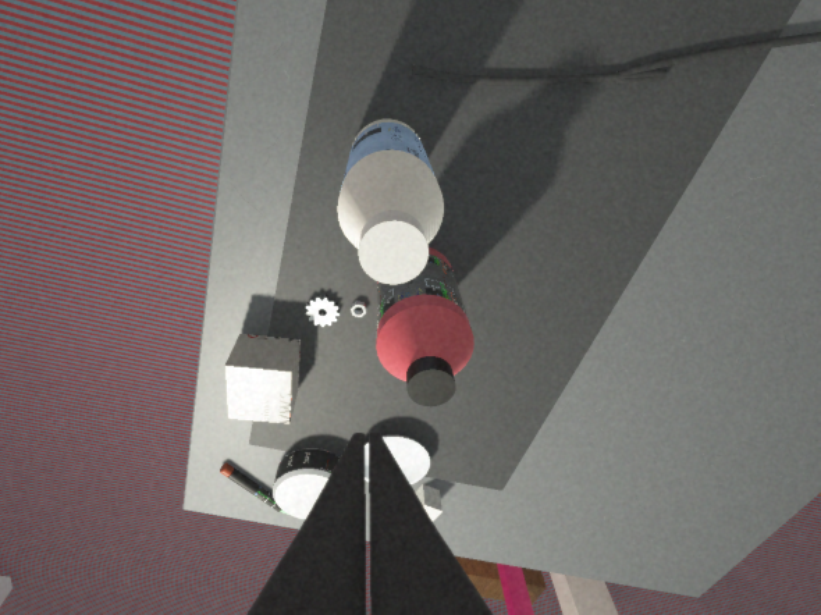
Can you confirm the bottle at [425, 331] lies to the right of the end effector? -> yes
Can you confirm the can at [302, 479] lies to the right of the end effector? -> no
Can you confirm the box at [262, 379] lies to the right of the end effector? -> no
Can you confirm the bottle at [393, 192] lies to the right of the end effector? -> yes
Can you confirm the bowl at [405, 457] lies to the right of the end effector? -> yes
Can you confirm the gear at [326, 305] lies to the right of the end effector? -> no
